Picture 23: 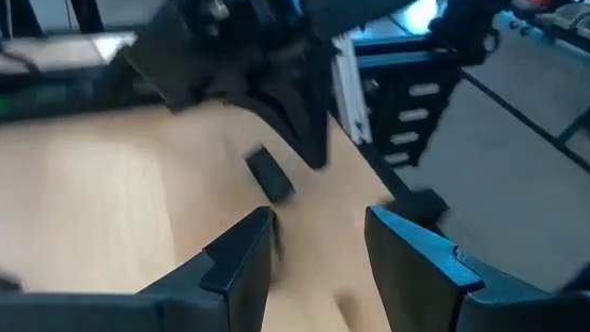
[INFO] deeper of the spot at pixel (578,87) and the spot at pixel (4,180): spot at pixel (578,87)
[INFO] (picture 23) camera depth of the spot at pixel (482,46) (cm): 48
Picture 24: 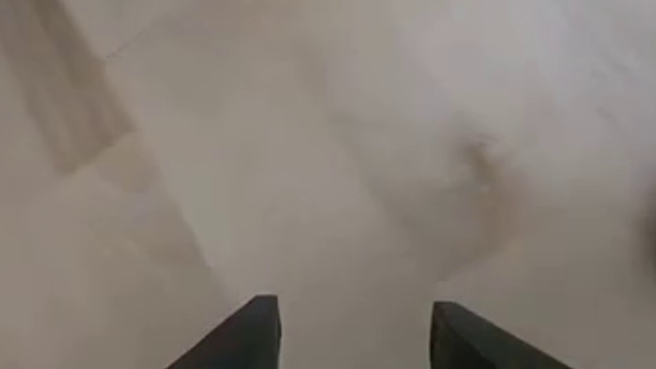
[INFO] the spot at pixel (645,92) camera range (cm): 14
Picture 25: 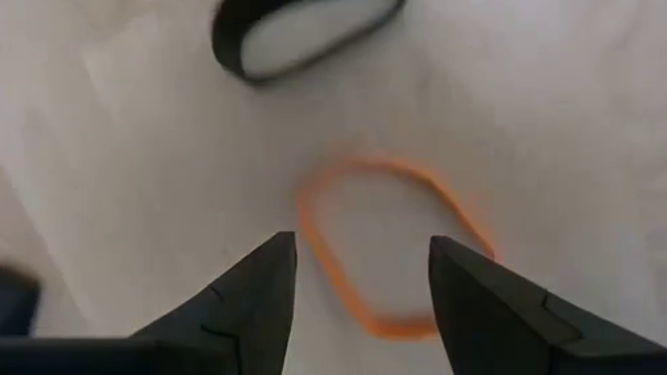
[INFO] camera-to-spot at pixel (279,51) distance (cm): 12
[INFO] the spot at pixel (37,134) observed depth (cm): 14
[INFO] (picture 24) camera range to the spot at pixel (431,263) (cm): 15
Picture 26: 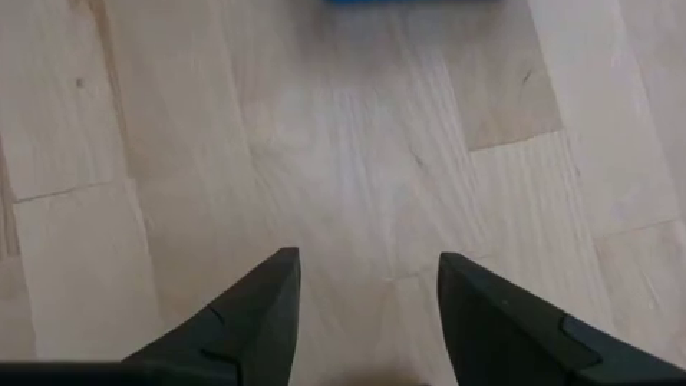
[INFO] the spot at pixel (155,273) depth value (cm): 18
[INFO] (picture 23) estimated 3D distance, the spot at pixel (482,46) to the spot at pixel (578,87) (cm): 245
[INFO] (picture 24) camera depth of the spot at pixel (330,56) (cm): 16
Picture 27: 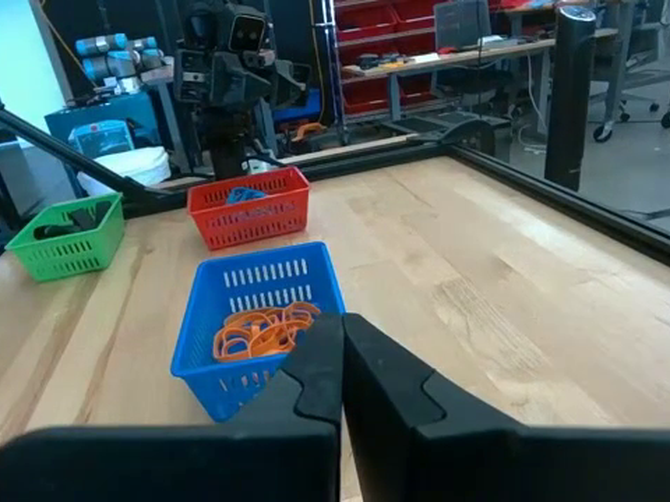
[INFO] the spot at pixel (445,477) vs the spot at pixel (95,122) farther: spot at pixel (95,122)
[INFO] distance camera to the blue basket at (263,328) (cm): 36
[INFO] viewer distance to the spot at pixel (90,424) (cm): 31
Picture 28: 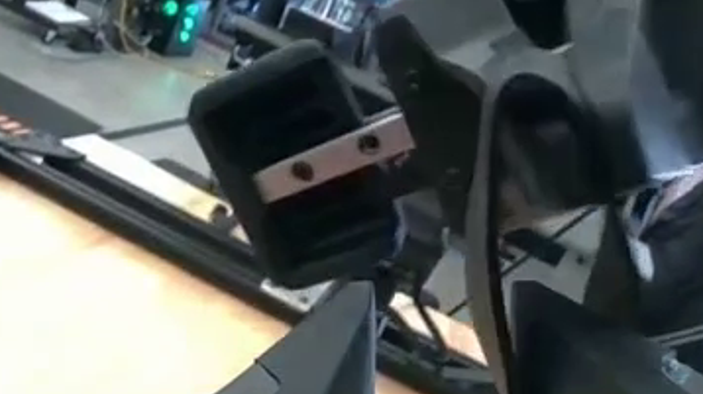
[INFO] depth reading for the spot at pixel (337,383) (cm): 7
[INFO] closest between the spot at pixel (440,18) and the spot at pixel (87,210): spot at pixel (440,18)
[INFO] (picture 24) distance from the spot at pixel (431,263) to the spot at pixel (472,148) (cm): 3
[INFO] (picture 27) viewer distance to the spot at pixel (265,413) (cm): 6
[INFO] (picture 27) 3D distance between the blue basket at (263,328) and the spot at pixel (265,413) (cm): 31
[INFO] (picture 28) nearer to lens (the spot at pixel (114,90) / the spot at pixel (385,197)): spot at pixel (385,197)
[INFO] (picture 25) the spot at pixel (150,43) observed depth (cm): 13
